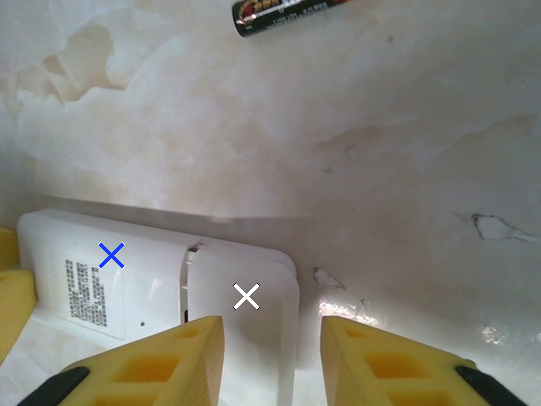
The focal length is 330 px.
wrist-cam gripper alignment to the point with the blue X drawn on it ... left by 6 centimetres and up by 0 centimetres
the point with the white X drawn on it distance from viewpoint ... 10 centimetres
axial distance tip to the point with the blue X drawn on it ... 3 centimetres
